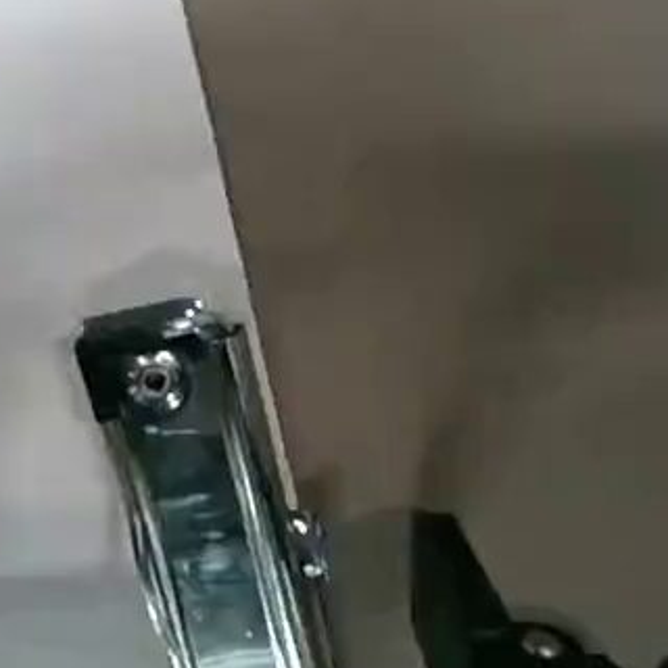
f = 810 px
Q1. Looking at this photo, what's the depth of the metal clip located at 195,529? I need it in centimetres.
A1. ~14 centimetres

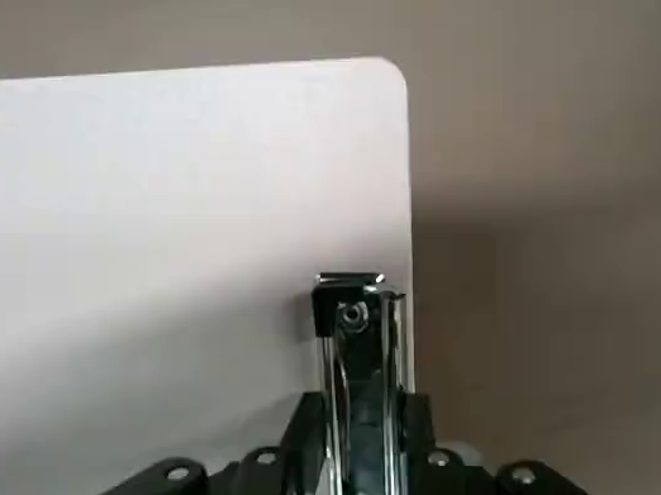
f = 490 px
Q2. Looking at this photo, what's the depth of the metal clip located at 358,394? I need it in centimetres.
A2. ~15 centimetres

